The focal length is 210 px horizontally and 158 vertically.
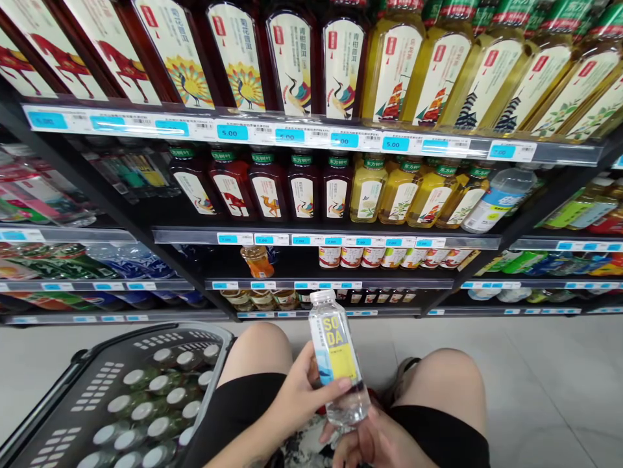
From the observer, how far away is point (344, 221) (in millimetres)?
551

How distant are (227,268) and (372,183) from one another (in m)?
1.174

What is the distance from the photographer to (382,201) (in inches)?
19.14

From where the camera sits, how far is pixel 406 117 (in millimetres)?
287

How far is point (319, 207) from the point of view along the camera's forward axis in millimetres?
502

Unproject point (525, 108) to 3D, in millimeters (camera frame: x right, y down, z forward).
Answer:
(301, -237, 237)

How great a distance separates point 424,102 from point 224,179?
39.6cm

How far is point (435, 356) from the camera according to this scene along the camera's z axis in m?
0.480

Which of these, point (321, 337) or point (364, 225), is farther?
point (364, 225)

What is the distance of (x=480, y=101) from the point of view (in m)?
0.243

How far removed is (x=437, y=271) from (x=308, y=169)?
64.2 centimetres

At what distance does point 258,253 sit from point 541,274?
105.8cm

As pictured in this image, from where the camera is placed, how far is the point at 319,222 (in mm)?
550

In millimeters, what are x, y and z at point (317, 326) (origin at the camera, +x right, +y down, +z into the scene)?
(10, 174, 299)

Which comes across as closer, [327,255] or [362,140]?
[362,140]

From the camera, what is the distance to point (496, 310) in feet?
2.962

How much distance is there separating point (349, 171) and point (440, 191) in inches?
8.30

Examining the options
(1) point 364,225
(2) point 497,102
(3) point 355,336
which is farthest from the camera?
(3) point 355,336

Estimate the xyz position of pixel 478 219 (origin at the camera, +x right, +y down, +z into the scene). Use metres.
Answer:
(0.417, -0.049, 0.450)

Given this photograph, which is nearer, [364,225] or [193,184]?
[193,184]

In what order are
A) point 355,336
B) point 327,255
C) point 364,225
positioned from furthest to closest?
point 355,336 → point 327,255 → point 364,225

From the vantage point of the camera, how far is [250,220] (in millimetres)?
563

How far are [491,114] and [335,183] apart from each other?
29.2 cm
